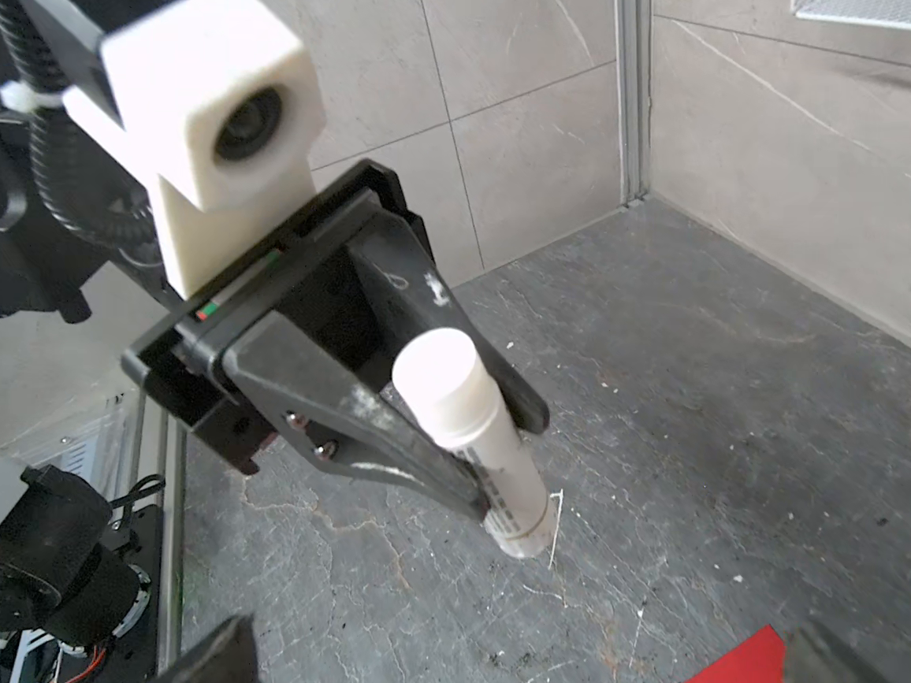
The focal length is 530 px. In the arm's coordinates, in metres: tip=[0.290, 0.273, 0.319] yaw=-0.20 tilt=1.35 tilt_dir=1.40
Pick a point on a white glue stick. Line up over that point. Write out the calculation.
White glue stick: at (479, 429)
Going straight down, the gripper lands: below the image
Gap right in the image ≈ -0.012 m
Gap up in the image ≈ 0.056 m
Image right, in the arm's axes = (cos(yaw), sin(yaw)) = (cos(-0.20), sin(-0.20)) = (0.980, -0.199)
Image up, in the arm's axes = (-sin(yaw), cos(yaw)) = (0.199, 0.980)
Move = gap right * image right + gap up * image up = -0.012 * (0.980, -0.199) + 0.056 * (0.199, 0.980) = (-0.001, 0.057) m
New position = tip + move = (0.290, 0.273) + (-0.001, 0.057) = (0.289, 0.330) m
Length of the move = sqrt((-0.001)^2 + 0.057^2) = 0.057 m
Lined up before moving (within 0.02 m)? 0.057 >= 0.02, so no
